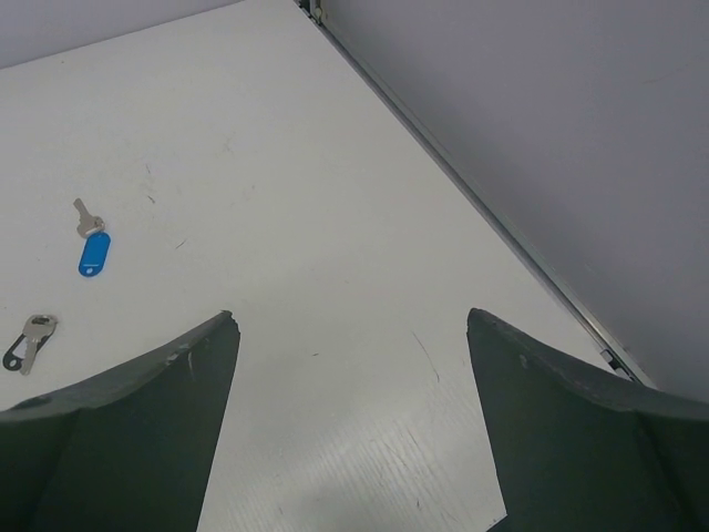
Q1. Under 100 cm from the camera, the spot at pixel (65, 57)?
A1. yes

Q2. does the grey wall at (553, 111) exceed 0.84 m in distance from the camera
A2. no

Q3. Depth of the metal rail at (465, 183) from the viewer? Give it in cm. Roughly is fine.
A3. 48 cm

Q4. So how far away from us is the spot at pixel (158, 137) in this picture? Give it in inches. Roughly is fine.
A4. 19 in

